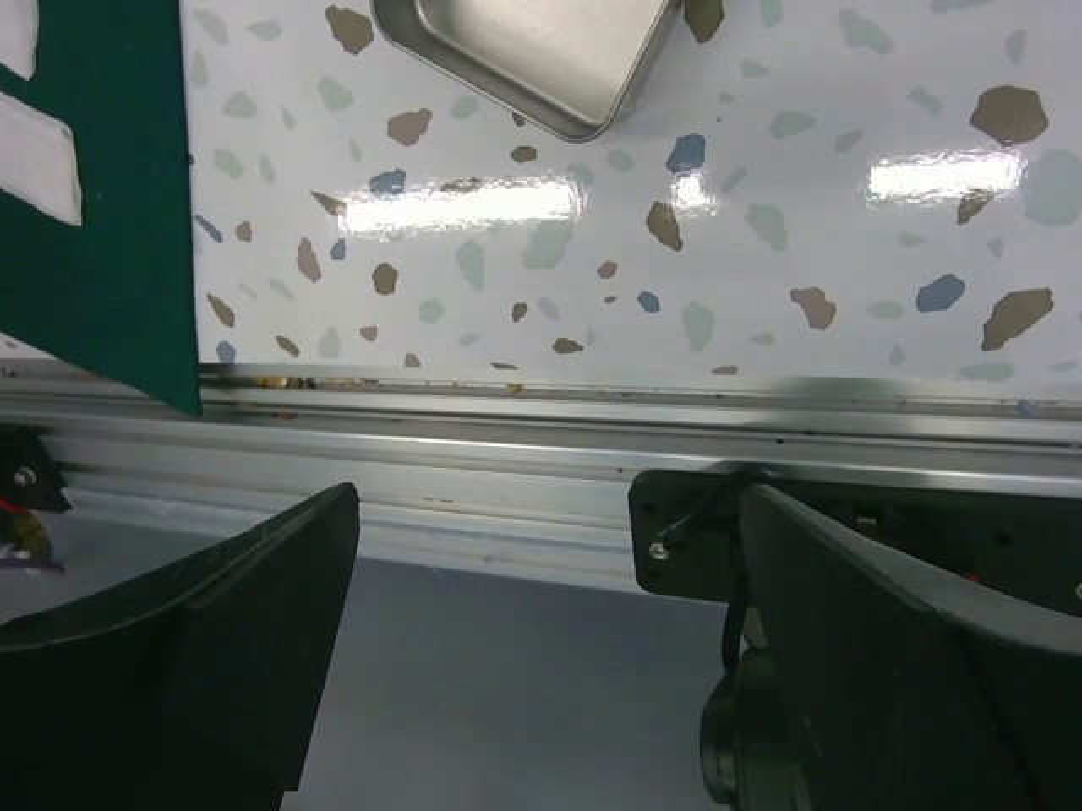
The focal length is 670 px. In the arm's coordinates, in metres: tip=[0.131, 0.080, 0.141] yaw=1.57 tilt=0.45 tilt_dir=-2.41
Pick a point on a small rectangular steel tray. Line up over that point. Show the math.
Small rectangular steel tray: at (565, 63)
Going straight down, the gripper lands at: (657, 288)
Gap right in the picture ≈ -0.037 m
Gap up in the picture ≈ 0.078 m
Picture right, in the arm's axes = (cos(yaw), sin(yaw)) = (cos(1.57), sin(1.57)) = (0.001, 1.000)
Picture up, in the arm's axes = (-sin(yaw), cos(yaw)) = (-1.000, 0.001)
Move = gap right × picture right + gap up × picture up = -0.037 × (0.001, 1.000) + 0.078 × (-1.000, 0.001) = (-0.078, -0.037) m
New position = tip + move = (0.131, 0.080) + (-0.078, -0.037) = (0.053, 0.043) m
Distance to move = √((-0.078)² + (-0.037)²) = 0.086 m
Already lined up (within 0.02 m)? 0.086 ≥ 0.02, so no
